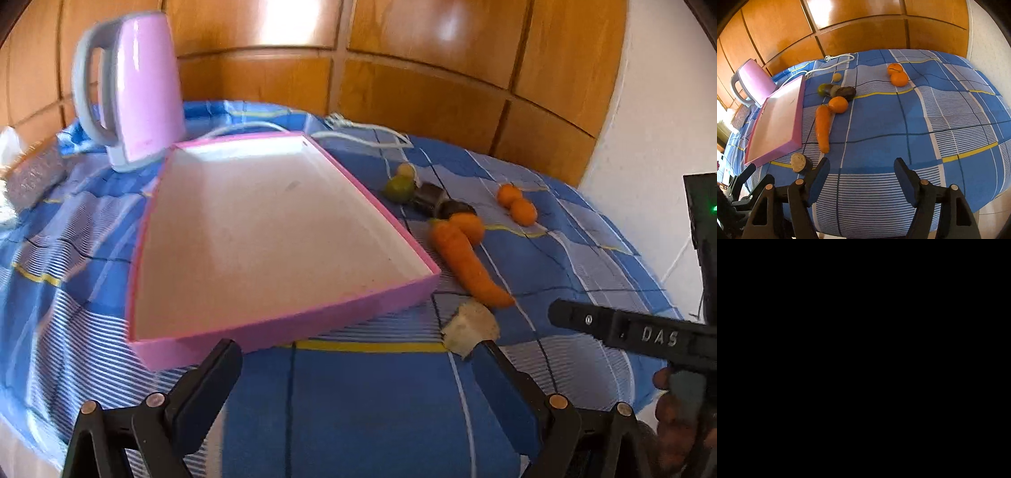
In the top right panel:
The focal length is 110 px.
Prompt: For my depth test, please say which of the shallow pink tray at 798,110 and the small pale fruit at 836,77 is the farther object. Answer in a sentence.
Response: The small pale fruit is further.

Prompt: The orange at 838,104 width? Tell me briefly.
Response: 40 mm, roughly.

Prompt: Estimate the distance from the camera to the carrot at 822,126. Answer in a sentence.
Response: It's roughly 179 mm from the lens.

